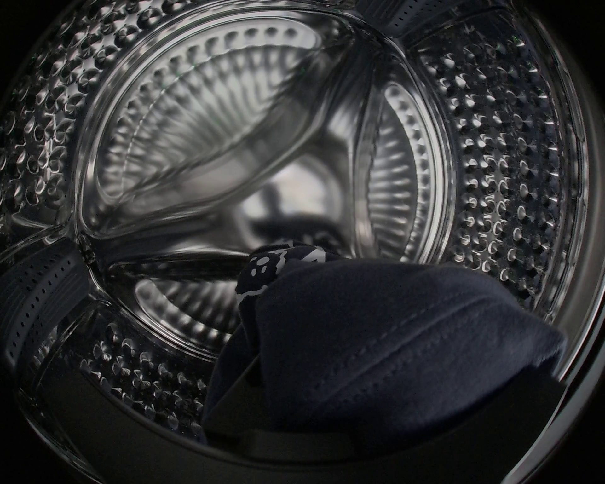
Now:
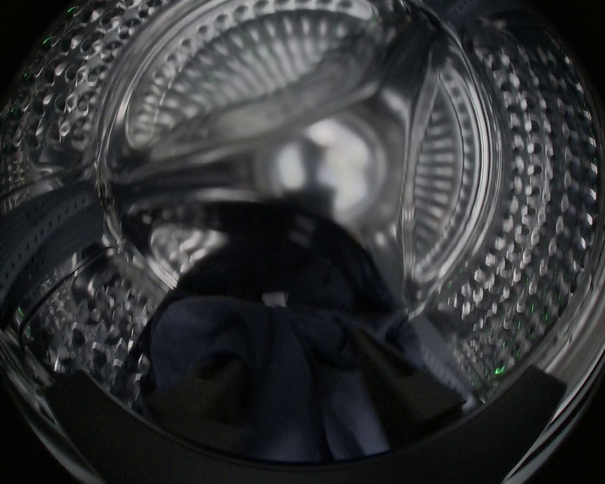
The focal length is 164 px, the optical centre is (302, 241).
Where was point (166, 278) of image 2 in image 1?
[154, 325]
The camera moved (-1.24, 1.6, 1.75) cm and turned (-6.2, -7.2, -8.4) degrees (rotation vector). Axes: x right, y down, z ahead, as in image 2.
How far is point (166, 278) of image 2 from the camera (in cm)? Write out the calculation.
In image 1: (154, 325)
Lens distortion: too large to triangulate
Depth by eye ≈ 15.7 cm
